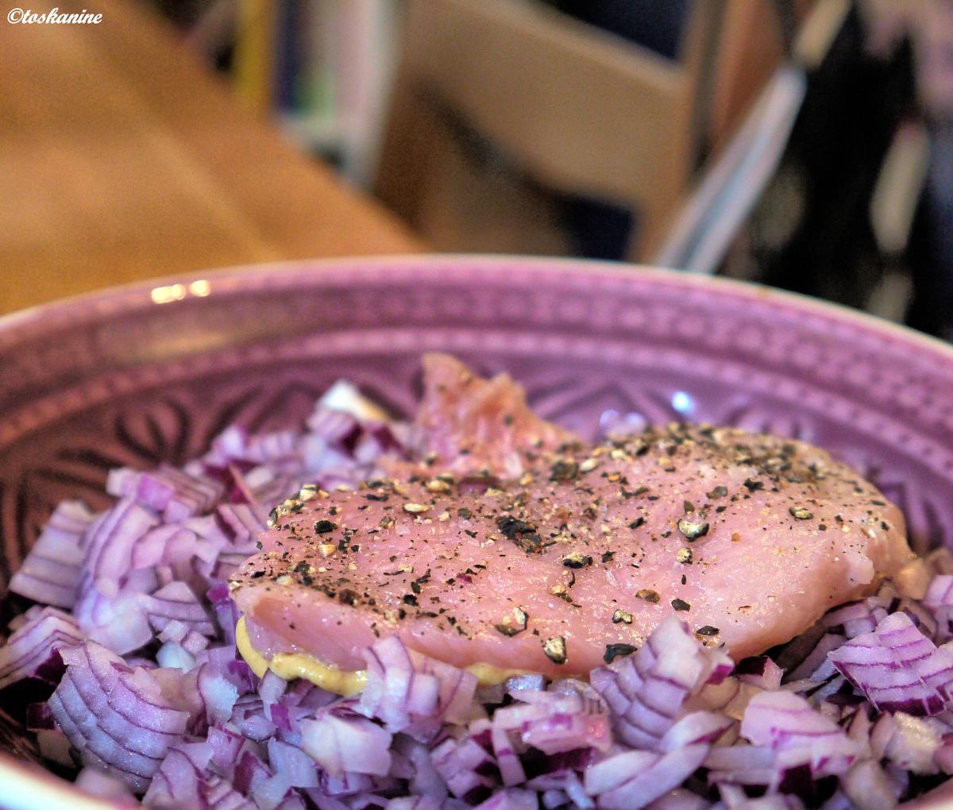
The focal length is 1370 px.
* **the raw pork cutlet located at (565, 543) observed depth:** 22.0 centimeters
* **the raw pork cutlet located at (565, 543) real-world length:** 10.6 centimeters
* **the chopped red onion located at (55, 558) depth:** 24.0 centimeters
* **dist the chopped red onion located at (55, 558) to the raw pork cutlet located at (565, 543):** 9.0 centimeters
